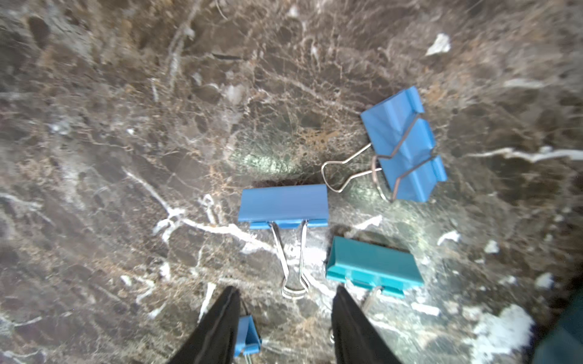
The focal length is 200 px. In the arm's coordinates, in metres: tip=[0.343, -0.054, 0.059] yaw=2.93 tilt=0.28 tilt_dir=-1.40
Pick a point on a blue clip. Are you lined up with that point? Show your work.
Blue clip: pixel (401, 143)
Going straight down, the gripper lands at: (292, 245)
Gap right in the image ≈ 0.055 m
Gap up in the image ≈ 0.065 m
Image right, in the arm's axes = (cos(yaw), sin(yaw)) = (cos(2.93), sin(2.93)) = (-0.978, 0.210)
Image up, in the arm's axes = (-sin(yaw), cos(yaw)) = (-0.210, -0.978)
Move = gap right · image right + gap up · image up = 0.055 · (-0.978, 0.210) + 0.065 · (-0.210, -0.978) = (-0.067, -0.052) m
Target = tip + move = (0.343, -0.054) + (-0.067, -0.052) = (0.276, -0.106) m
Distance to move = √((-0.067)² + (-0.052)²) = 0.085 m
Lined up (within 0.02 m)? 0.085 ≥ 0.02, so no
